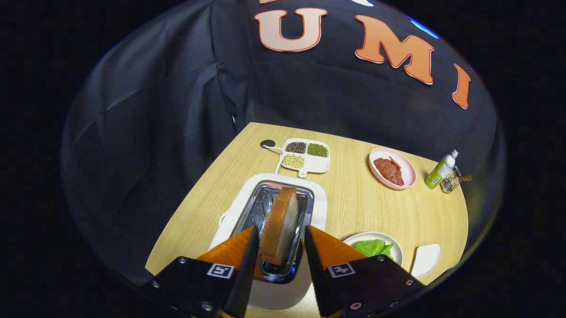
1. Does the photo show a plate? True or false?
True
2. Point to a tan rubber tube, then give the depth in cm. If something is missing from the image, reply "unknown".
unknown
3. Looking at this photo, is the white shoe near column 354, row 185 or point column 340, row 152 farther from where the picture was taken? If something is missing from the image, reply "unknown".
unknown
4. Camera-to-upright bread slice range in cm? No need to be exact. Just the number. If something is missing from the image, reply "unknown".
11
